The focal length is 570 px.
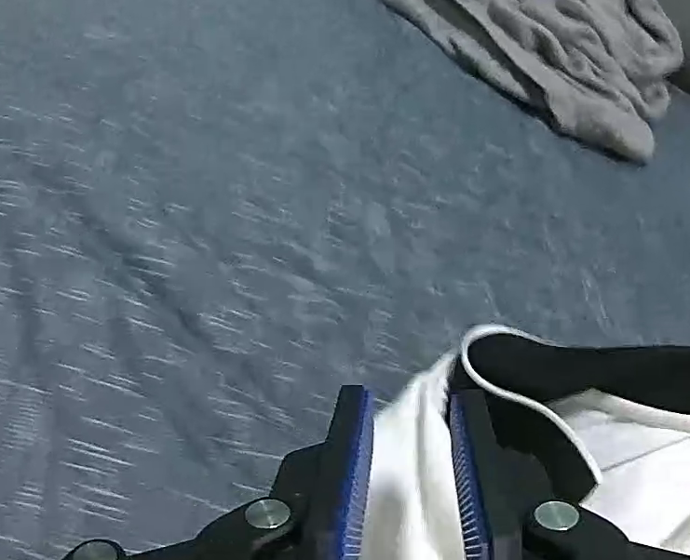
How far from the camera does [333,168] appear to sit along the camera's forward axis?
311 millimetres

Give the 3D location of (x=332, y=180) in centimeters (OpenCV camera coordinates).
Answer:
(-0.7, -5.3, 30.4)

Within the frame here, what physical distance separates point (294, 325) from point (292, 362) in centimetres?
1.8

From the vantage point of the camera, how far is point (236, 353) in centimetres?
21.2

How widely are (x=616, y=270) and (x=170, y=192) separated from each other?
296 millimetres

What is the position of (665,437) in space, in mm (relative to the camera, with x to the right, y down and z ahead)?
(131, 68, 207)

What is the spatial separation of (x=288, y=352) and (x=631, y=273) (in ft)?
0.903

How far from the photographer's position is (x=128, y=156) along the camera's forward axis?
0.252 meters

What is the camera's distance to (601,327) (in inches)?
12.49

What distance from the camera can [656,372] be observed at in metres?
0.205

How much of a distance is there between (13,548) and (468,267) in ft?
0.818

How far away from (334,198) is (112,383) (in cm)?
15.4

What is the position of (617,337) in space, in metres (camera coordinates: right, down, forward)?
(0.163, 0.036, 0.319)

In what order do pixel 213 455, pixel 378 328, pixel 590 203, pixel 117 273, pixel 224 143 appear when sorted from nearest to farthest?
1. pixel 213 455
2. pixel 117 273
3. pixel 378 328
4. pixel 224 143
5. pixel 590 203

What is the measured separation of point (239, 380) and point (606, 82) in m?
0.572

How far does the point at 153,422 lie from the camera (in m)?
0.180

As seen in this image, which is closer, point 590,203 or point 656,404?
point 656,404

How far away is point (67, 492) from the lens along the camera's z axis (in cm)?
15.3

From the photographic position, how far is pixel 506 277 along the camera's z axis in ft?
1.018

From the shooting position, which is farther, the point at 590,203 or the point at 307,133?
the point at 590,203

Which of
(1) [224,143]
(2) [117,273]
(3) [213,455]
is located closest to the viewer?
(3) [213,455]

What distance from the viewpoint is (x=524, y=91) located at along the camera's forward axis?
48.4 cm
